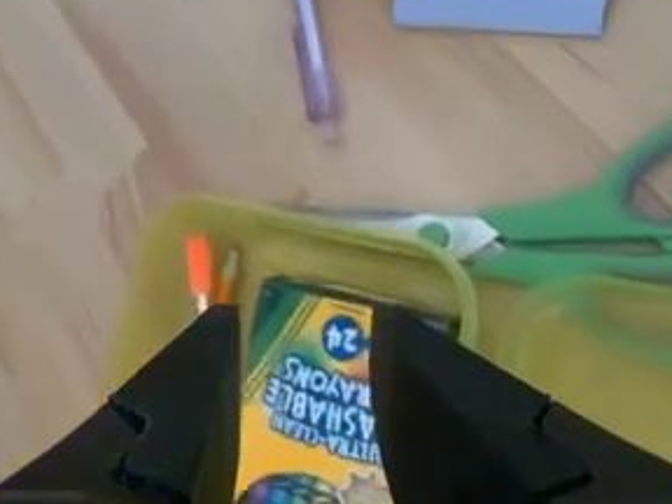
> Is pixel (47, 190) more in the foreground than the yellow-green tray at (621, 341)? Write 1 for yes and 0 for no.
0
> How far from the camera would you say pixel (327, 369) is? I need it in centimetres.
It's roughly 26.9 cm from the lens.
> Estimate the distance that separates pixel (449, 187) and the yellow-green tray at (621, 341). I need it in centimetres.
Roughly 7.8 cm in a straight line.
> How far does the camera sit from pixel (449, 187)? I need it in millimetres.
Depth: 288 mm.
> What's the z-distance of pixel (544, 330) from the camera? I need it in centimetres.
26.8 cm.
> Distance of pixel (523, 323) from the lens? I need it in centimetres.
Approximately 27.1 cm.
